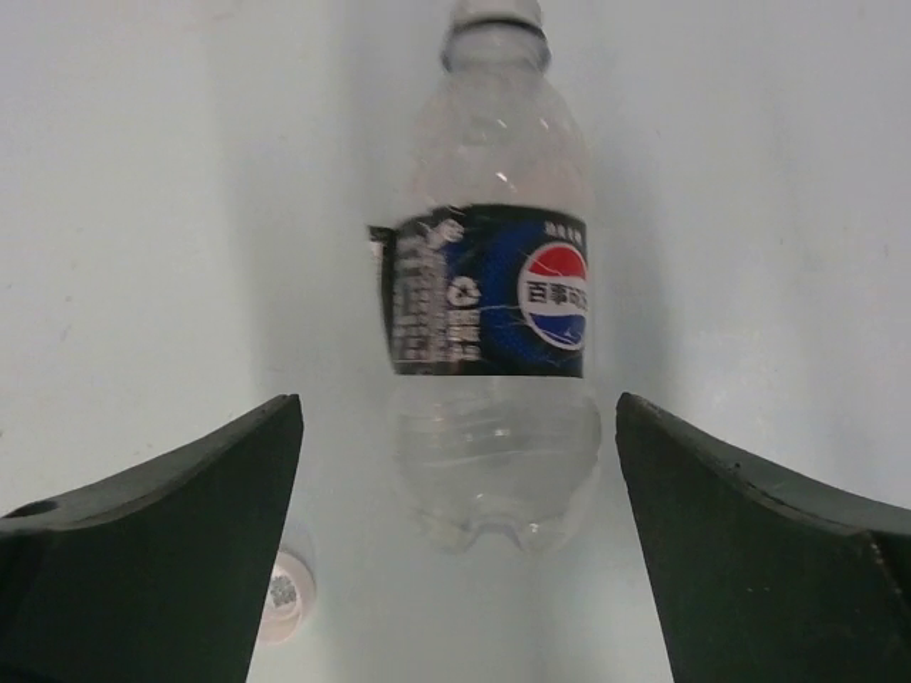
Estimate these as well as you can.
gripper close to the small white bottle cap seen at x=292, y=589: should it move right or left to line up?
=> left
Do the gripper's fingertips sit more than 7 cm away from the dark label, measured in a straight line?
=> nope
To get to the dark label, which way along the depth axis does the small white bottle cap seen at x=292, y=589 move, closer to the camera or farther from it?
=> closer
